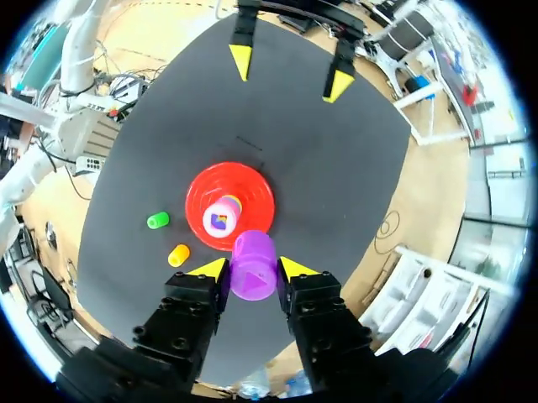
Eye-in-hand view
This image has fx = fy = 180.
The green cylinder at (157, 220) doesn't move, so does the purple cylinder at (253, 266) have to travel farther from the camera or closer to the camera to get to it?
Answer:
farther
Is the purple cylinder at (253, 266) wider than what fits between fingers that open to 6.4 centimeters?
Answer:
No.
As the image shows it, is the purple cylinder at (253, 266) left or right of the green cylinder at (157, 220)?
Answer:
right
